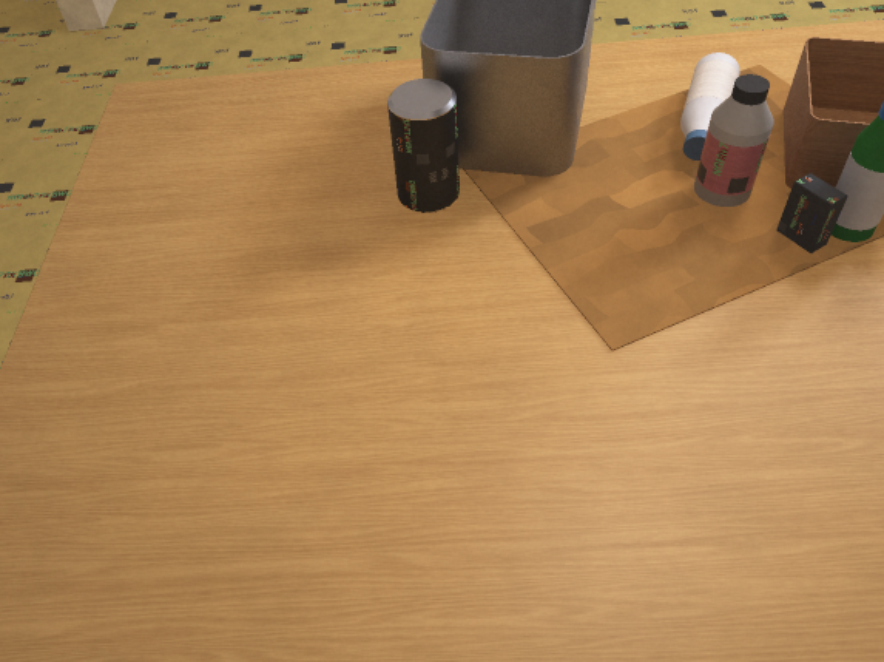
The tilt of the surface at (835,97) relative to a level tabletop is 90°.
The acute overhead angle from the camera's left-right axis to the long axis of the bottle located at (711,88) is 70°.
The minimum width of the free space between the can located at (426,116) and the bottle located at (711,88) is 23 centimeters.
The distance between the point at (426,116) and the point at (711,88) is 33 centimeters.
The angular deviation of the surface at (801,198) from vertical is 1°.
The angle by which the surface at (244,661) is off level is 0°.
